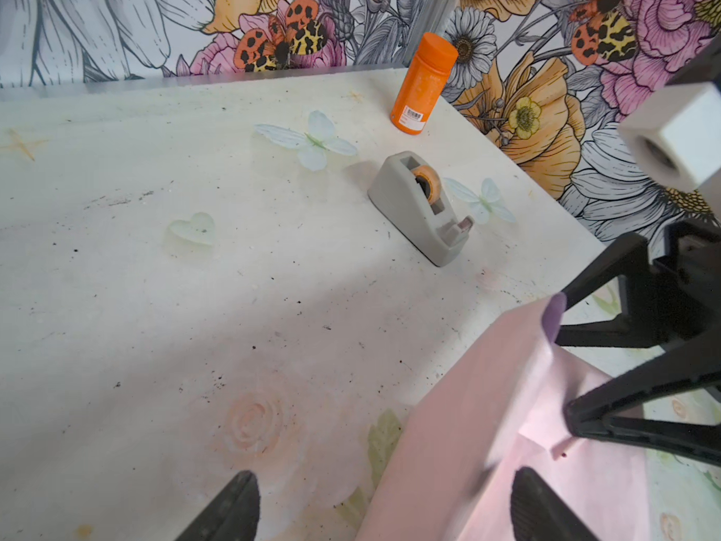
**How long is the grey tape dispenser, as best you can tell?**
Approximately 11.5 cm.

**For the orange bottle, is its width over 3 cm? True or false?**
true

**how far away is the orange bottle from the camera in this shot**
44.5 cm from the camera.

**Does the grey tape dispenser surpass 10 cm in width? True or false?**
false

**how far is the orange bottle located at (x=437, y=54) from the grey tape dispenser located at (x=405, y=193) in real life**
Around 20.3 cm.

